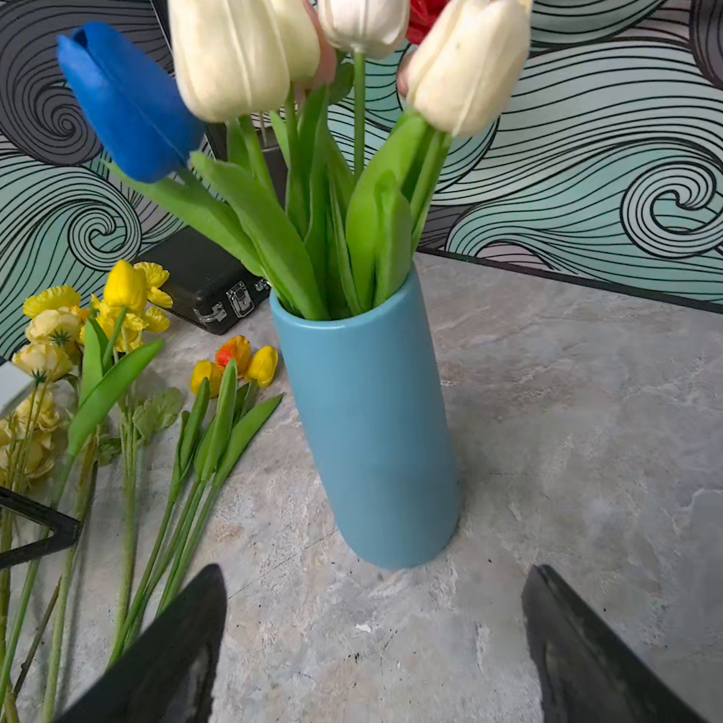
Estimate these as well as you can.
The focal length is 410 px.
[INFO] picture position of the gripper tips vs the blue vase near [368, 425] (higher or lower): lower
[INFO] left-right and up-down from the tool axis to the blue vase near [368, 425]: left 0.002 m, then down 0.036 m
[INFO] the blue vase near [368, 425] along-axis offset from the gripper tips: 0.113 m
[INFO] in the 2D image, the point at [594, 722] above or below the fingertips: below
